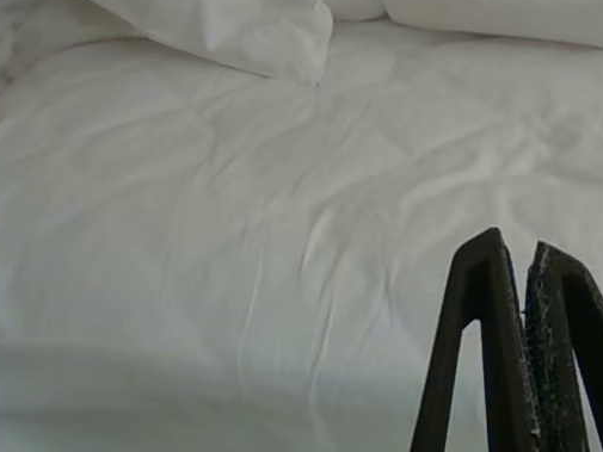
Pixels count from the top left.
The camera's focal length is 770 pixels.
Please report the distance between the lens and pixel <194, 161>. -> About 25.9in
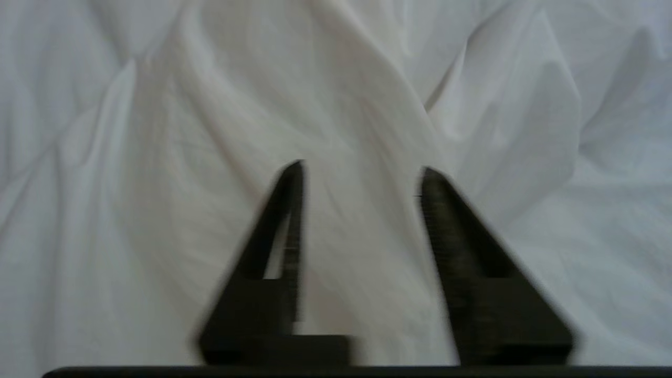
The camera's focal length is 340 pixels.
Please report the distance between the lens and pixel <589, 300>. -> About 10.3in
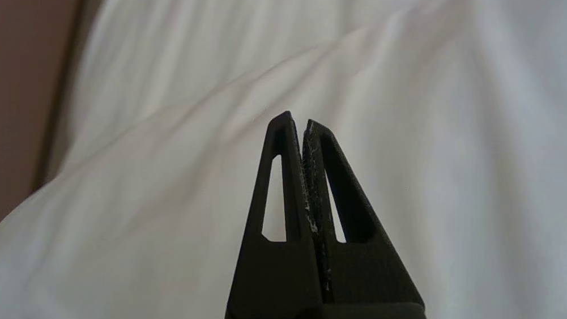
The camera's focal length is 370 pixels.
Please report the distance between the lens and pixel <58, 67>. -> About 56.7in
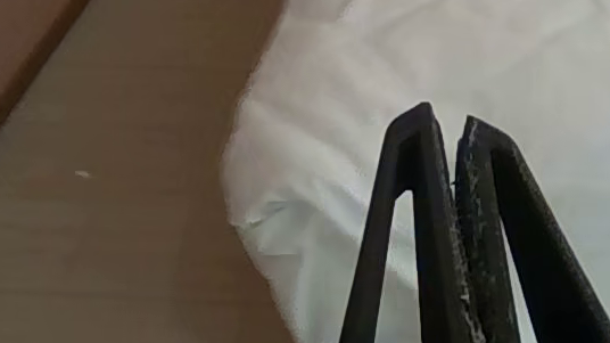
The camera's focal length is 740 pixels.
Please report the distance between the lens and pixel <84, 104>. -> About 59.5in
